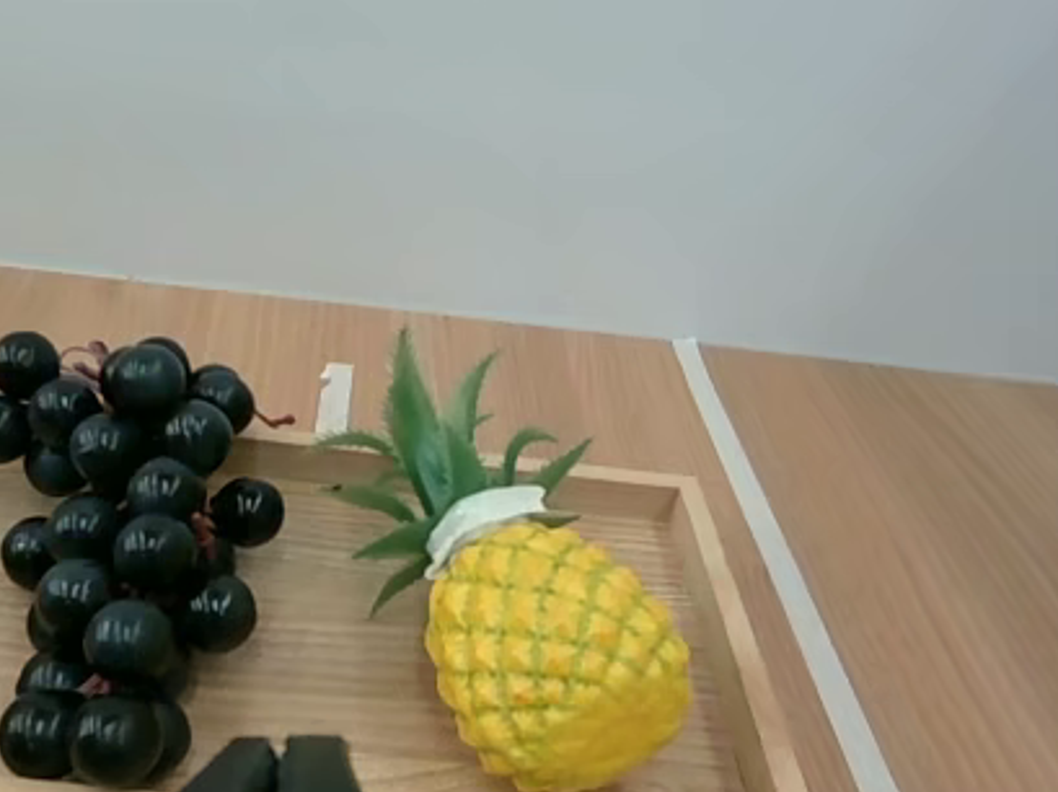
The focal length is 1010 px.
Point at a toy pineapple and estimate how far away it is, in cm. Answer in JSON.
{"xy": [557, 653], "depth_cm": 22.5}
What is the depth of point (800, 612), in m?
0.335
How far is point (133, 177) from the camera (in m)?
0.444
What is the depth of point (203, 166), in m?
0.441
